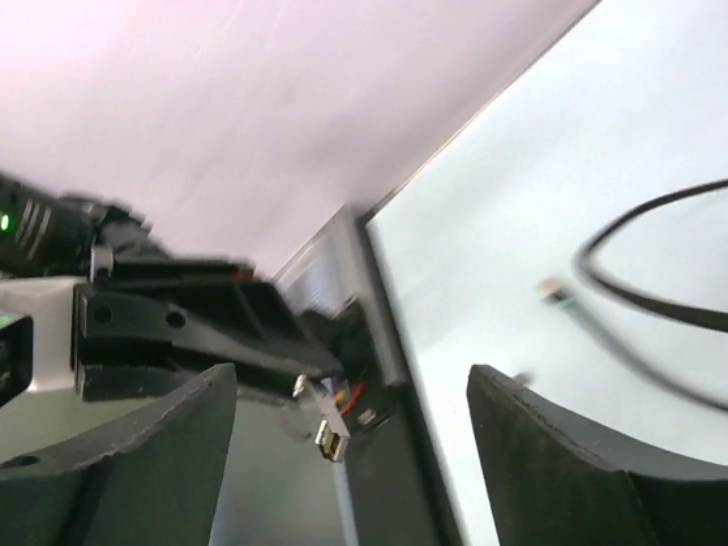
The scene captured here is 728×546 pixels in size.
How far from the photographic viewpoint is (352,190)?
894mm

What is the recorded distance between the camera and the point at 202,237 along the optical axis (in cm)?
90.2

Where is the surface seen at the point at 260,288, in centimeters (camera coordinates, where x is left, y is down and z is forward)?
(5.5, 0.8, 26.9)

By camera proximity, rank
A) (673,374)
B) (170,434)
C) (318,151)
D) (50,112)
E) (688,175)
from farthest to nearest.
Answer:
(318,151) > (50,112) > (688,175) > (673,374) > (170,434)

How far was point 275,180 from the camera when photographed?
84.9 cm

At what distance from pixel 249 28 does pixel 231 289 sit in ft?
1.726

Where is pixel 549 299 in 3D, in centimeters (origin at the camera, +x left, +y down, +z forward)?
(-19.5, 2.8, 53.7)

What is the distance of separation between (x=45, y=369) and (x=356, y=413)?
0.481 meters

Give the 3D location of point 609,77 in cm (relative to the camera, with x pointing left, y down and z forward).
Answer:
(-27.8, -22.1, 58.4)

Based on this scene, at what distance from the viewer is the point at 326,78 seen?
733 millimetres

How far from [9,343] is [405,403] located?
1.570 feet

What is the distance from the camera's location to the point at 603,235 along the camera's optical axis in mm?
520

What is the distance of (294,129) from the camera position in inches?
30.91

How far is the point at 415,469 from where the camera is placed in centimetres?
57.8

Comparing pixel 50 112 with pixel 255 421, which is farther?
pixel 255 421

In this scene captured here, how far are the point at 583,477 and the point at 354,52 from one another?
721 millimetres

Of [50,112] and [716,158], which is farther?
[50,112]

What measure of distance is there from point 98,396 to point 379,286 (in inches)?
20.82

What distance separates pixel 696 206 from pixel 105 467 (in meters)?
0.527

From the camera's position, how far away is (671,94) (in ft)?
1.710

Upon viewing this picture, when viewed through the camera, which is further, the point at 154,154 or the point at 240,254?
the point at 240,254

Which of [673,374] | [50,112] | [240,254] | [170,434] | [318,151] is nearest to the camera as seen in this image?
[170,434]

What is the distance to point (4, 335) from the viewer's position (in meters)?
0.215
